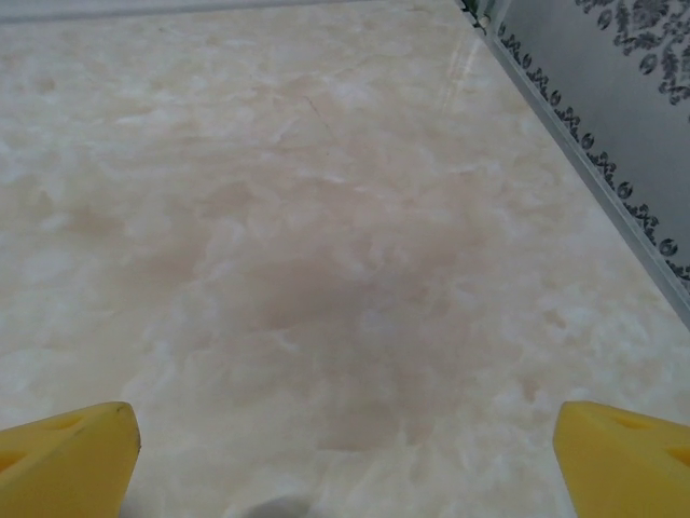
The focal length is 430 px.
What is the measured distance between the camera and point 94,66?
1.085 ft

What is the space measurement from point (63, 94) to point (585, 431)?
1.243ft

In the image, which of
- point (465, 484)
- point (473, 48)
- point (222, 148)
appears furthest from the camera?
point (473, 48)

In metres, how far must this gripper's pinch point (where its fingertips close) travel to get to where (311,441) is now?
0.124

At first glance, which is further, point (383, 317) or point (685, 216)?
point (685, 216)

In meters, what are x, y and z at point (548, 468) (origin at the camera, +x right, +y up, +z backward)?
(0.100, -0.101, -0.207)

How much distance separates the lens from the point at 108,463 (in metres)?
0.084

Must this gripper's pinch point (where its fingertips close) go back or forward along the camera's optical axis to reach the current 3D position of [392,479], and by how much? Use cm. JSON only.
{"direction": "forward", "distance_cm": 10.6}

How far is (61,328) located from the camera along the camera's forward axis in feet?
0.730

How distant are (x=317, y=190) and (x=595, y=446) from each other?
0.231m

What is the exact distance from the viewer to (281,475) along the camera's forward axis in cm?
19.6

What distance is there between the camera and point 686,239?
31.5cm

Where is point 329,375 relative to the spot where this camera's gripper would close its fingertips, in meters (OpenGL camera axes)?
(-0.009, -0.023, -0.129)

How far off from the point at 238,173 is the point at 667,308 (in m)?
0.288

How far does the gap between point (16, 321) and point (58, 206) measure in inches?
3.01

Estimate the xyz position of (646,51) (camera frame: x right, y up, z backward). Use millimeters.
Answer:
(229, 162, -320)

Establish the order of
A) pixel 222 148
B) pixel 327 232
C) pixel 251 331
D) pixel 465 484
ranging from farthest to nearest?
pixel 222 148, pixel 327 232, pixel 251 331, pixel 465 484

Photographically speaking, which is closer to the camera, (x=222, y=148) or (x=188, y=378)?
(x=188, y=378)

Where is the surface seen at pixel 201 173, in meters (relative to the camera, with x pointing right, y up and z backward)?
(-0.097, 0.061, -0.284)

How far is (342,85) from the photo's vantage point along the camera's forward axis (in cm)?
34.4

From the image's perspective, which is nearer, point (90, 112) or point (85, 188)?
point (85, 188)

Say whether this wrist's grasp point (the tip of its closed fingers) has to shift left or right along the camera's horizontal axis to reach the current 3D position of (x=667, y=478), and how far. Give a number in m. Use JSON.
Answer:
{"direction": "right", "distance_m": 0.048}

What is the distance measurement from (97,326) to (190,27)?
0.914 ft

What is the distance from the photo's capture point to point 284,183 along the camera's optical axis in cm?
28.5

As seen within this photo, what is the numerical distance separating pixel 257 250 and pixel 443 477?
0.522 feet

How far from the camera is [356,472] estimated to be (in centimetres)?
20.0

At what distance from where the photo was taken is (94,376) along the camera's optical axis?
0.694ft
